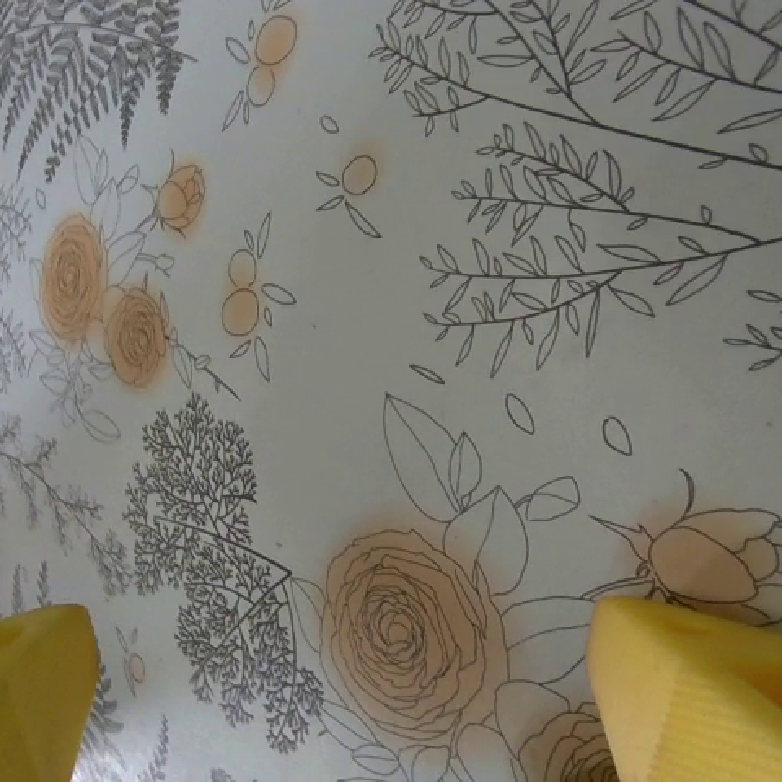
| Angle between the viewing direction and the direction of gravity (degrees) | 34 |
